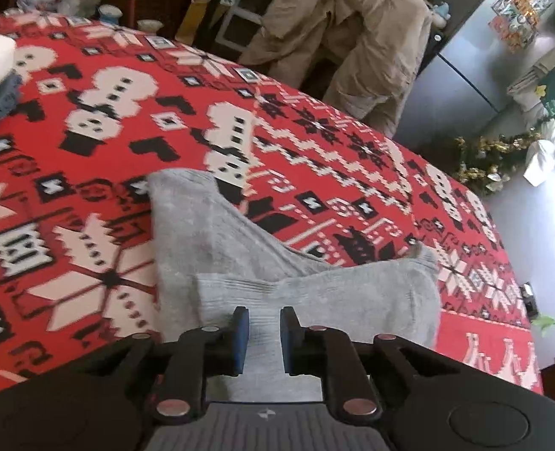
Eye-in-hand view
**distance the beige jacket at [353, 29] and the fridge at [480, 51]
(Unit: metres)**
Around 0.780 m.

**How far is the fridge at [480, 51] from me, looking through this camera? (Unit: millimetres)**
I'd say 1068 mm.

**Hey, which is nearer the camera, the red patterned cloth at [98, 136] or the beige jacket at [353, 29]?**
The red patterned cloth, by the look of it.

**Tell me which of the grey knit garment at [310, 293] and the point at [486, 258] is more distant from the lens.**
The point at [486, 258] is the farther one.

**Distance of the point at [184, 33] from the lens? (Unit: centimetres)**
The camera is 130.7 cm from the point at [184, 33].

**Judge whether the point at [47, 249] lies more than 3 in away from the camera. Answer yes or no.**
yes

